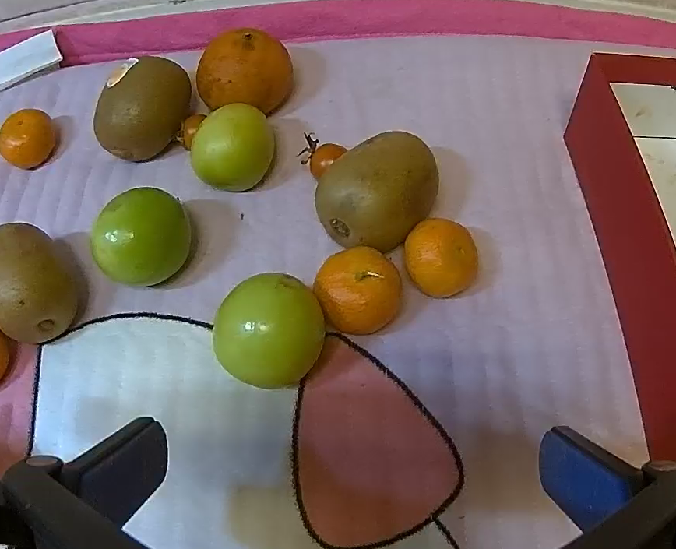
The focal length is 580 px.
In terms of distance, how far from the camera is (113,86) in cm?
31.8

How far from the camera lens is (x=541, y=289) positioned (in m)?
0.29

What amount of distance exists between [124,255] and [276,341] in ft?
0.30

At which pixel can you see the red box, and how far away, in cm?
(649,267), 23.9 cm

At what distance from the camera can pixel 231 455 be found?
258 mm

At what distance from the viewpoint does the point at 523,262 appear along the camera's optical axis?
11.70 inches

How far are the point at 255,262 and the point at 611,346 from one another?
18.9 cm

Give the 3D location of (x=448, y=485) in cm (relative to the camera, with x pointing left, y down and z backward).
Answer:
(-4.9, 9.4, -24.7)

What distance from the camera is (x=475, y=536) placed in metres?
0.23

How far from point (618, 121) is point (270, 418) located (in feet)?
0.72

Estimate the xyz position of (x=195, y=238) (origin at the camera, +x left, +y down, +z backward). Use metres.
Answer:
(0.078, -0.020, -0.315)

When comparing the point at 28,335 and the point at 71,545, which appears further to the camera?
the point at 28,335

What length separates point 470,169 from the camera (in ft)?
1.07

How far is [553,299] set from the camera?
0.29 metres

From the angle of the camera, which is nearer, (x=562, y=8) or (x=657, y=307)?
(x=657, y=307)

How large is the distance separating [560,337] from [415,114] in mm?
160

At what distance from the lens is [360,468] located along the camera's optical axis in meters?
0.25

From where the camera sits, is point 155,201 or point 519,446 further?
point 155,201
